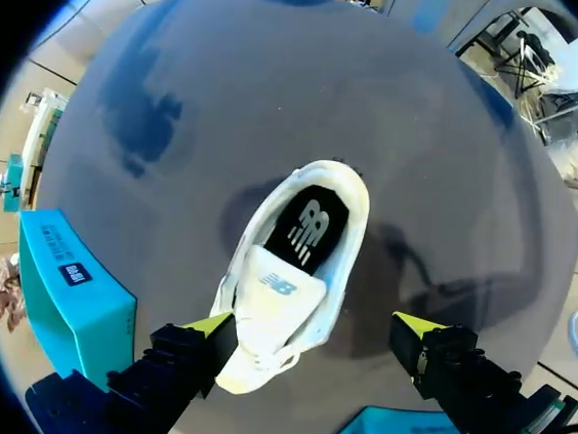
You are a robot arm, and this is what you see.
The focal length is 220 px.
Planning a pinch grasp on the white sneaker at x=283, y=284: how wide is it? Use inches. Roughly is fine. 4 inches wide.
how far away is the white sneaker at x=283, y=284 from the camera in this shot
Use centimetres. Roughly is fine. Maybe 15 centimetres.
